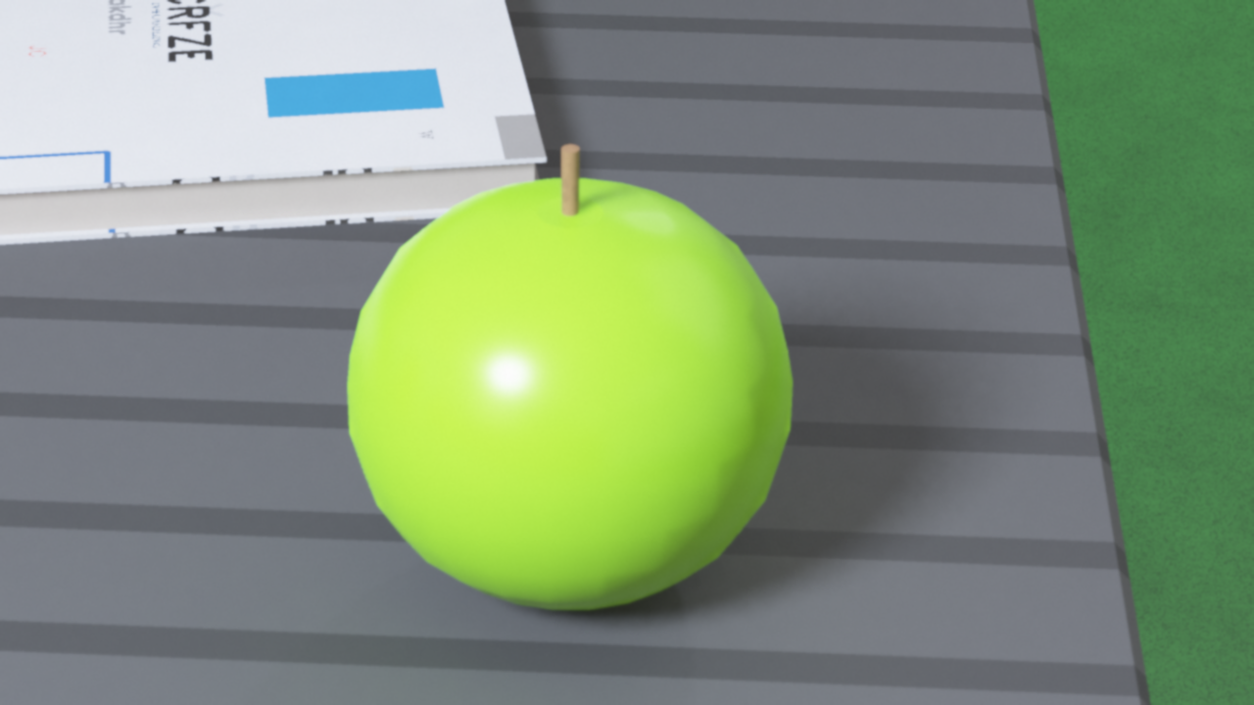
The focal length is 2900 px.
* **3D dist point (134, 172) to point (541, 66):** 10.0 centimetres
* **lens-to-point (134, 172) distance:** 52.4 centimetres
* **point (1119, 598) depth:** 43.5 centimetres
* **distance from camera to point (620, 212):** 41.2 centimetres
* **lens-to-point (541, 66) distance:** 58.9 centimetres
* **point (316, 204) depth (from camera):** 53.1 centimetres
* **true distance point (429, 163) to point (1119, 598):** 16.1 centimetres
